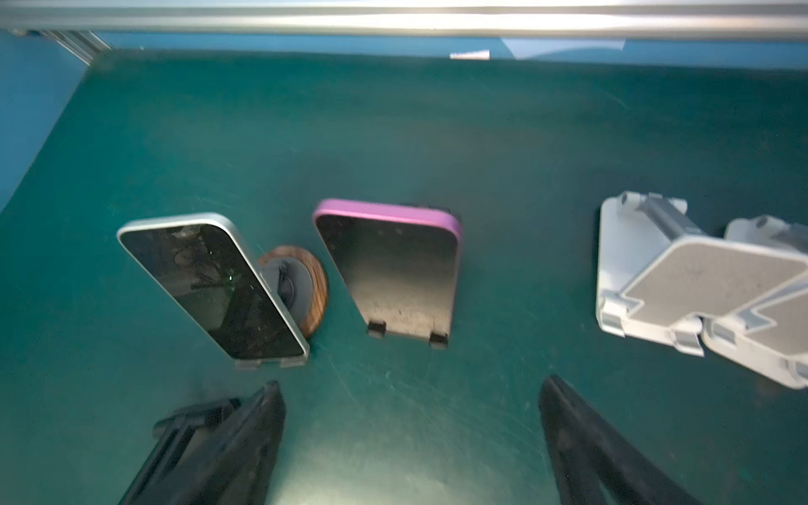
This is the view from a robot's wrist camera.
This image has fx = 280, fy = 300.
Prompt: To guide a person at the camera from the pink-edged phone at (389,270) to the silver phone at (210,284), do I say go left or right?
Response: Left.

Prompt: Sweeping your gaze from the left side of the picture, which of the silver phone at (210,284) or the pink-edged phone at (389,270) would you notice earlier?
Response: The silver phone.

